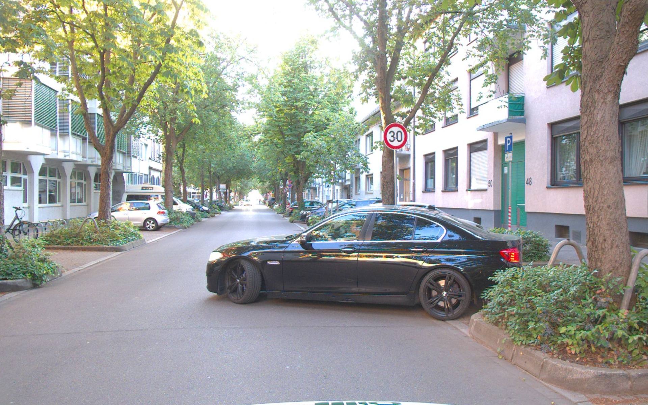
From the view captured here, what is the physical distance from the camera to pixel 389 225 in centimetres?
855

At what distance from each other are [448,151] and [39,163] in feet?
66.2

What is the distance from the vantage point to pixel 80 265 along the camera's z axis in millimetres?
13410

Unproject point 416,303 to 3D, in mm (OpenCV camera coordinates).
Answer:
(1171, 1342, 7338)

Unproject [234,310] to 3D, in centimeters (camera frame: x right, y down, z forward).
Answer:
(-131, 146, 750)

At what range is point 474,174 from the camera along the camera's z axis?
76.9 ft

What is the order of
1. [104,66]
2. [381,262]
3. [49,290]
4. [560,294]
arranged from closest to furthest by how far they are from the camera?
[560,294] → [381,262] → [49,290] → [104,66]

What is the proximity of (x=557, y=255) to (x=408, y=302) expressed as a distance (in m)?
2.01

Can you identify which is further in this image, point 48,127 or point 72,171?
point 72,171

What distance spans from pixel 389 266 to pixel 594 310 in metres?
2.95

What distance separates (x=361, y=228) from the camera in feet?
26.4

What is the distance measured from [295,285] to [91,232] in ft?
38.1

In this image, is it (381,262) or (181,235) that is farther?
(181,235)

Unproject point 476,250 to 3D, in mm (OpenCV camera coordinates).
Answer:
(1931, 648, 7161)

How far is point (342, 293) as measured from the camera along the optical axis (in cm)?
753

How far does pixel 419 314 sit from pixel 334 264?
1.36 m

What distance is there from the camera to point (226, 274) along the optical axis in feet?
27.4

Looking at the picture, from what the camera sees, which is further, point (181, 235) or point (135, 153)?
point (135, 153)

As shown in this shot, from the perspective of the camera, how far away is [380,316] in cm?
740

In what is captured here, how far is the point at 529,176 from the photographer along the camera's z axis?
60.2 feet

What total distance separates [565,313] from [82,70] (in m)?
17.0

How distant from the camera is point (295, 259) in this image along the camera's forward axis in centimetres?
785

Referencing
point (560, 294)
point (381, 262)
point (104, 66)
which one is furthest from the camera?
point (104, 66)
